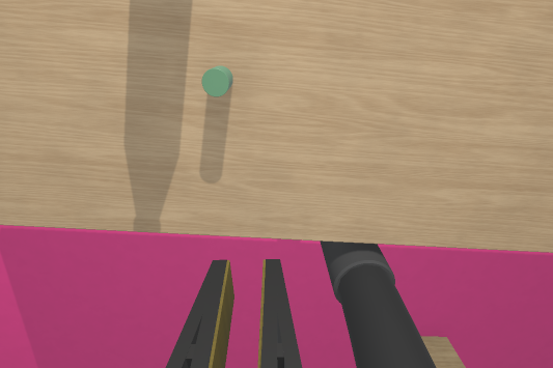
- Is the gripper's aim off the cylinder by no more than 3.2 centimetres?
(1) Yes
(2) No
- 2
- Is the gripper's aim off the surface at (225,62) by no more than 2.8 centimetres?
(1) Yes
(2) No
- 2
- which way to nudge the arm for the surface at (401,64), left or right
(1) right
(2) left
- 1
